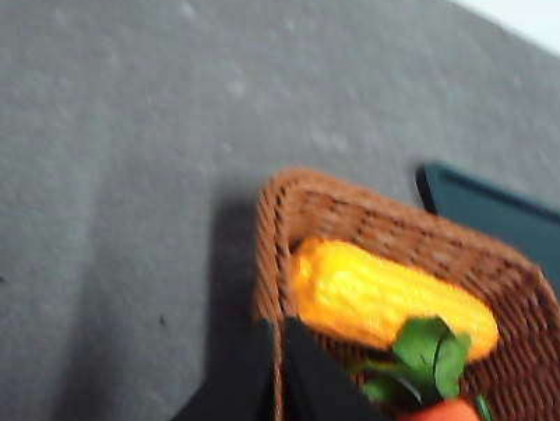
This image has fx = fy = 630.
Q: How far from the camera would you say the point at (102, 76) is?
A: Approximately 38.8 cm
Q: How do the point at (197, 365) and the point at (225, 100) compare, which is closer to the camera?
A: The point at (197, 365)
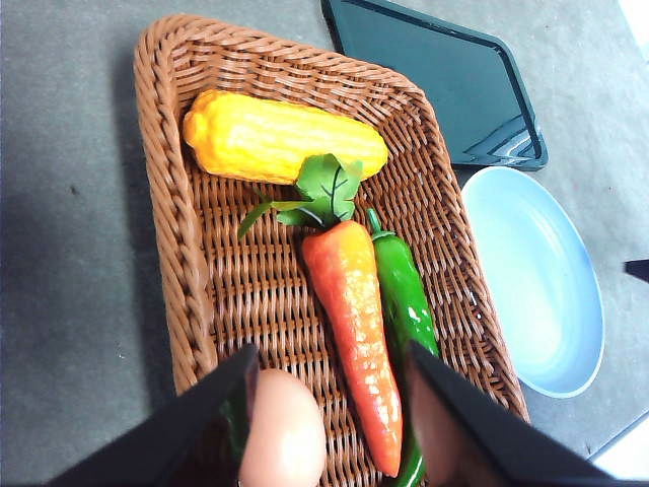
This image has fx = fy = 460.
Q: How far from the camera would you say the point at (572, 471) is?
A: Approximately 6.9 cm
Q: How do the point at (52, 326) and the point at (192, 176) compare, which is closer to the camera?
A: The point at (52, 326)
